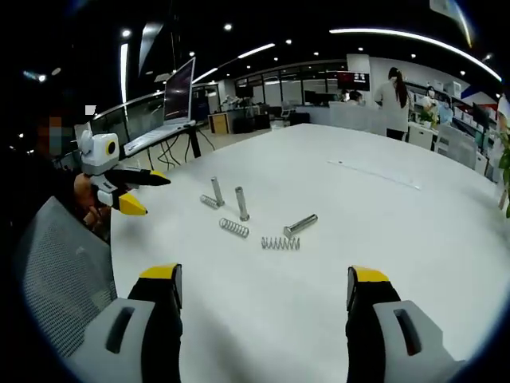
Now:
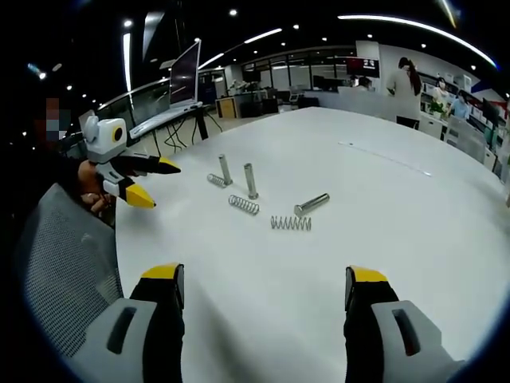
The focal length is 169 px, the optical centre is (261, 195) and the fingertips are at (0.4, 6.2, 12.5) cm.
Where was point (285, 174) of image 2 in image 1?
[275, 195]
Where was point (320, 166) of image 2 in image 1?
[309, 186]
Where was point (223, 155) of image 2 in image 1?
[215, 177]
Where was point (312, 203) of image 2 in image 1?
[300, 224]
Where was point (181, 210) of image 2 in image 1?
[174, 227]
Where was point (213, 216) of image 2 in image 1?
[205, 237]
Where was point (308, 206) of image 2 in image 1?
[297, 227]
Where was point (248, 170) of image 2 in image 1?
[239, 193]
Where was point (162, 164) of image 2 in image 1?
[153, 176]
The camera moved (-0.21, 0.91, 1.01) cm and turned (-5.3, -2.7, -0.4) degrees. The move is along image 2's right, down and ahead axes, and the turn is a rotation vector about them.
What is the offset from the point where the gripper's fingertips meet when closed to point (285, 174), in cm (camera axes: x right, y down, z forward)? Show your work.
Same point in image 1: (275, 195)
Lens distortion: small
Corrected for the turn = (275, 195) rotated by (5.3, 2.7, 0.4) degrees = (283, 179)
Parallax in y = 179 - 174 = 5 px, too small to triangulate
Estimated depth ≈ 32.1 cm
Right of the camera = (x - centre x) · depth / focal length = (285 - 261) · 32.1 / 169 = 4.6 cm
Down from the camera = (y - centre y) · depth / focal length = (174 - 195) · 32.1 / 169 = -4.0 cm
From the fingertips = (right, down, depth) - fingertips = (4.6, -4.0, 32.1) - (0.4, 6.2, 12.5) = (4.2, -10.2, 19.6) cm
Between the fingers? no
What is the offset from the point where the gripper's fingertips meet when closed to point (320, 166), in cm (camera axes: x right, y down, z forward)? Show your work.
Same point in image 1: (309, 186)
Lens distortion: small
Corrected for the turn = (309, 186) rotated by (5.3, 2.7, 0.4) degrees = (318, 170)
Parallax in y = 170 - 166 = 4 px, too small to triangulate
Estimated depth ≈ 33.2 cm
Right of the camera ≈ 12.3 cm
Down from the camera ≈ -6.0 cm
From the fingertips = (right, down, depth) - fingertips = (12.3, -6.0, 33.2) - (0.4, 6.2, 12.5) = (11.9, -12.2, 20.7) cm
Between the fingers? no
